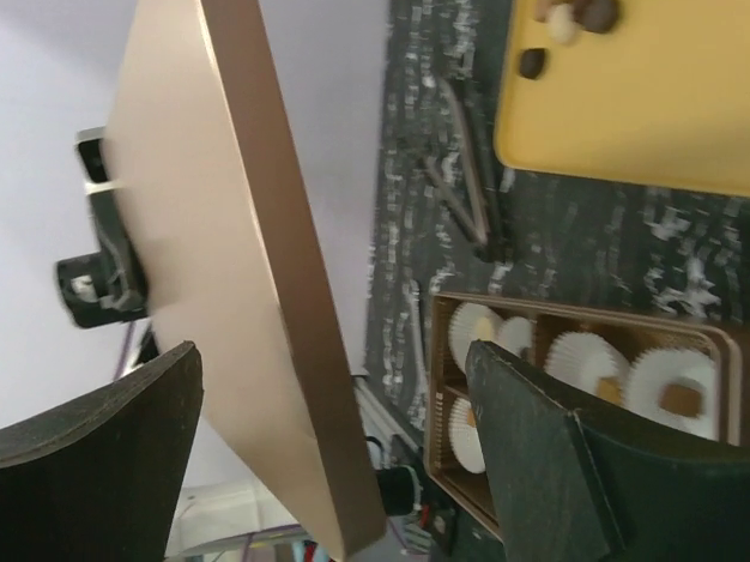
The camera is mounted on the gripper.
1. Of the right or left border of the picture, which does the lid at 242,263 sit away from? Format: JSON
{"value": "right"}
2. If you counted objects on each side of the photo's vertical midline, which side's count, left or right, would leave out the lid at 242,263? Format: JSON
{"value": "right"}
